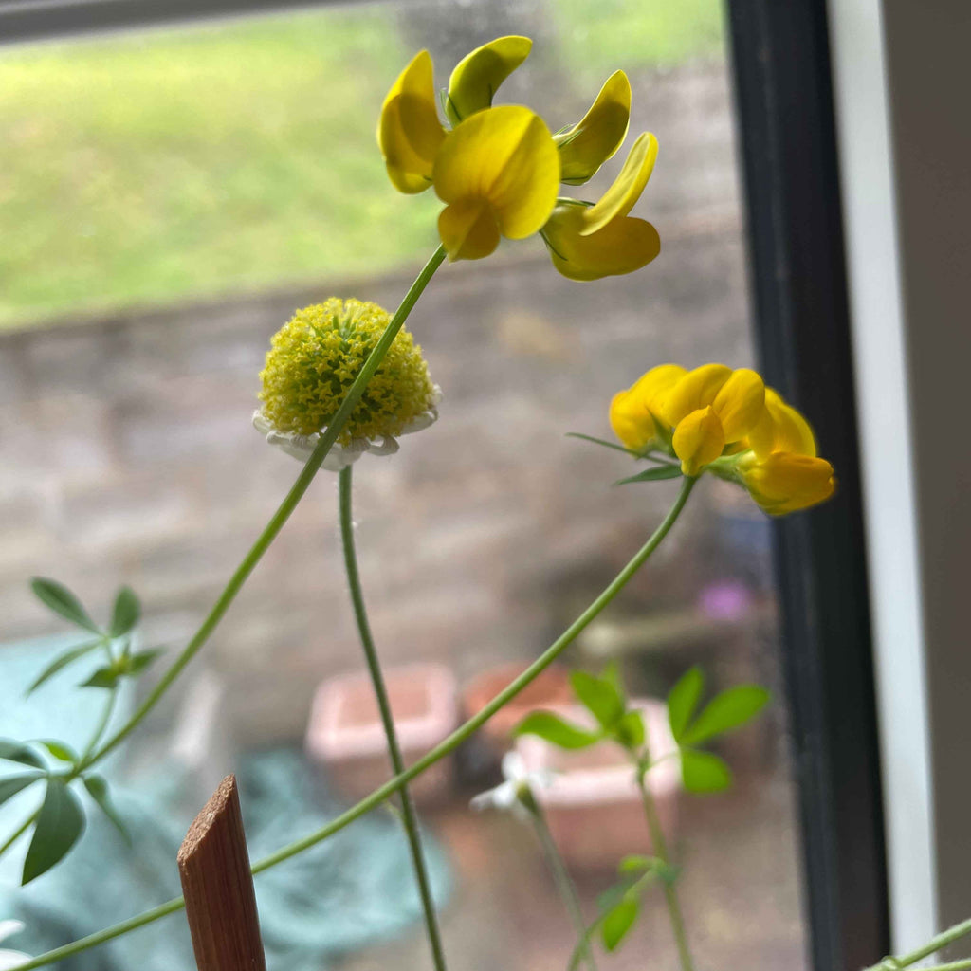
I need the width of the yellow petal cluster at x=518, y=164. [mm] Answer: roughly 24 mm
Determine the distance from the green stem at x=286, y=502 to the yellow flower at x=724, y=432. [mm] Answer: That's roughly 40 mm.
How much does the yellow flower at x=724, y=432 measure along its longest side? [mm] Answer: 21 mm end to end.
depth from camera for the yellow petal cluster at x=518, y=164
[mm] Answer: About 90 mm.
